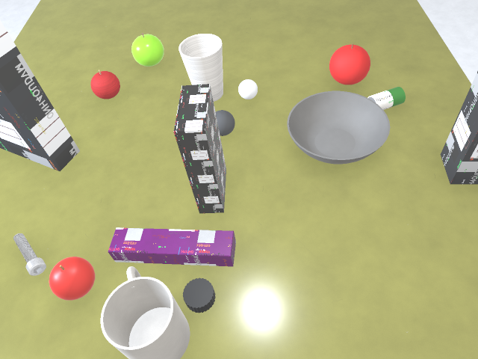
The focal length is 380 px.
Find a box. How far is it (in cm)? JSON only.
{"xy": [201, 147], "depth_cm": 50.6}
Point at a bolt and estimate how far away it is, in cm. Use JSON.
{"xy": [29, 256], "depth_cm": 58.6}
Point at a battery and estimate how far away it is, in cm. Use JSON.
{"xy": [389, 98], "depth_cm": 71.4}
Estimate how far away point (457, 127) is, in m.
0.588
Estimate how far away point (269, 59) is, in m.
0.879
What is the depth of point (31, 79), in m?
0.612
